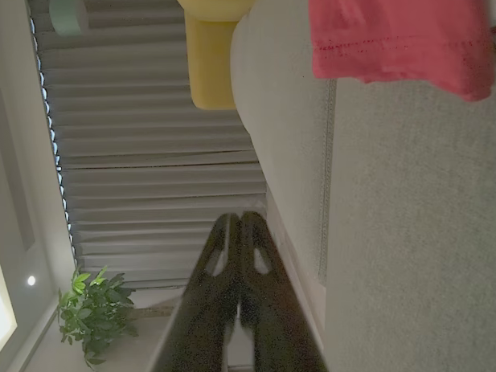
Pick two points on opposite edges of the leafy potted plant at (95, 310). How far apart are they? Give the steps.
True size ≈ 70.0 cm
Edge pixels: (92, 279), (101, 362)
Size in the image = √((101 − 92)² + (362 − 279)²) = 83 px
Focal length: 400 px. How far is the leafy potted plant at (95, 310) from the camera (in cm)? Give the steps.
Depth = focal length × true size ÷ size in the image = 400 × 70.0 ÷ 83 = 337.3 cm
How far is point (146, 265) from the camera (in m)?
4.199
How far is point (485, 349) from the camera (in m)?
0.163
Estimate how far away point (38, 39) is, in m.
3.405
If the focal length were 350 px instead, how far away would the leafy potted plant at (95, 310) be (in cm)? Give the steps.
Depth = focal length × true size ÷ size in the image = 350 × 70.0 ÷ 83 = 295.2 cm
